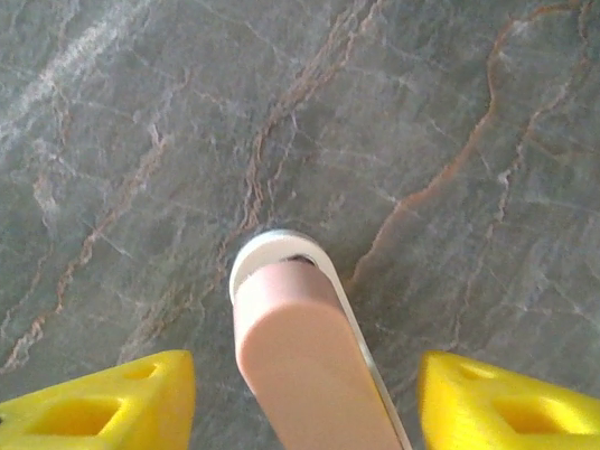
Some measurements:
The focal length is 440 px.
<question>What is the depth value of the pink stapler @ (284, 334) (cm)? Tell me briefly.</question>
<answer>7.8 centimeters from the camera.</answer>
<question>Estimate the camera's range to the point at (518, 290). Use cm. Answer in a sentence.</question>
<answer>It's roughly 12.6 centimeters from the lens.</answer>
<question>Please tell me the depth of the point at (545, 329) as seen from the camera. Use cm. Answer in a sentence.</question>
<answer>That's 13.0 centimeters.</answer>
